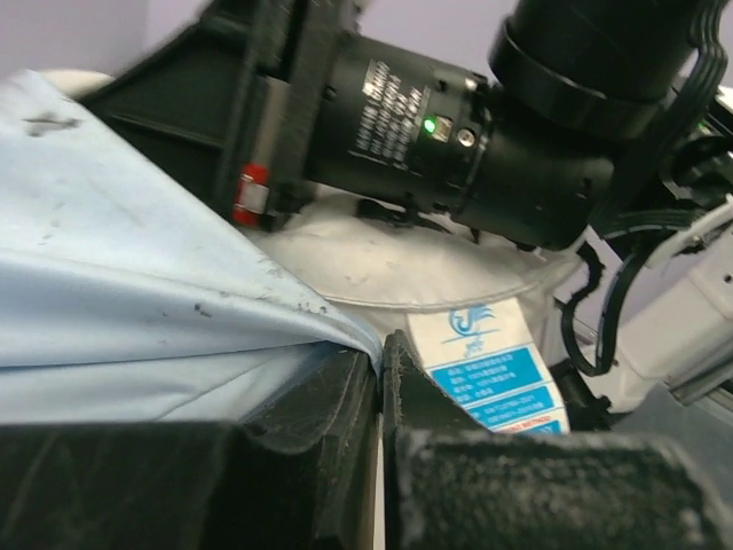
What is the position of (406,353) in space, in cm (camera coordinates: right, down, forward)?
(1.0, 1.9, 11.9)

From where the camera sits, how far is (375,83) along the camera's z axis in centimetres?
16.6

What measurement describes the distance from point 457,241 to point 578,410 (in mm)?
352

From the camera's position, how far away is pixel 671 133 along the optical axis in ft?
0.541

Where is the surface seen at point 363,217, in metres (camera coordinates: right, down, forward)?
(-0.001, -0.023, 0.200)

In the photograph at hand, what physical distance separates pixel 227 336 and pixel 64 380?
0.145 ft

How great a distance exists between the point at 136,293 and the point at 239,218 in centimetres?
5.2

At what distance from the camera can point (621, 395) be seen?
454mm

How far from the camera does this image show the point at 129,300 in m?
0.130

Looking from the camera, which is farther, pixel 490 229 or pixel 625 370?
pixel 625 370

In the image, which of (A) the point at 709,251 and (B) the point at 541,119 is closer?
(B) the point at 541,119

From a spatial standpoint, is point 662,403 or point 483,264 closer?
point 483,264

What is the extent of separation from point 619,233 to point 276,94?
136mm

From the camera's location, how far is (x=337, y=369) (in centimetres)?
10.7

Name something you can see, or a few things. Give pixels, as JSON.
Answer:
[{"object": "pillowcase", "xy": [87, 264]}]

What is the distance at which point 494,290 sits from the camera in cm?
19.8

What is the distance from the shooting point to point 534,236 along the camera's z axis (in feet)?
0.605

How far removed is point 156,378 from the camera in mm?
134
